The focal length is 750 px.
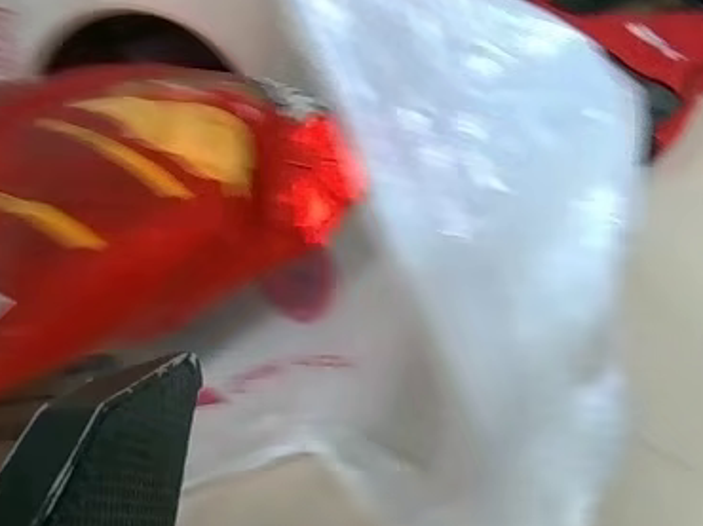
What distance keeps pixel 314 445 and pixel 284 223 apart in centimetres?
7.3

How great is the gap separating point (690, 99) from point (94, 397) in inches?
15.80

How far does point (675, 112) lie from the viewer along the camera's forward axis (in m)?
0.39

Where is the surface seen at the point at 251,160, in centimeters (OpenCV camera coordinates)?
(-2.1, -2.1, 16.1)

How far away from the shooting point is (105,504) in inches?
2.77

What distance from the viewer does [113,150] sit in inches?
5.92

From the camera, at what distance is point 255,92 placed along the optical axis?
6.64 inches

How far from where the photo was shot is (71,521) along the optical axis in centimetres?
6.4

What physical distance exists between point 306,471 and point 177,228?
0.09 meters

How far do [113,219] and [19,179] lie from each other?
0.061ft

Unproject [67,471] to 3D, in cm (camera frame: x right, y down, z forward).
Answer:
(-2.5, 1.8, 6.5)

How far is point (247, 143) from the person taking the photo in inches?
6.36

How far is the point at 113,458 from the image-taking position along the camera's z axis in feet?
0.24

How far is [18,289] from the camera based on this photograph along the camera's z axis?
133 mm

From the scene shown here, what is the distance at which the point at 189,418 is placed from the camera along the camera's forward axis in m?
0.10

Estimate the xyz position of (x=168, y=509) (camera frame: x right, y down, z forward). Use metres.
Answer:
(-0.022, 0.029, 0.087)
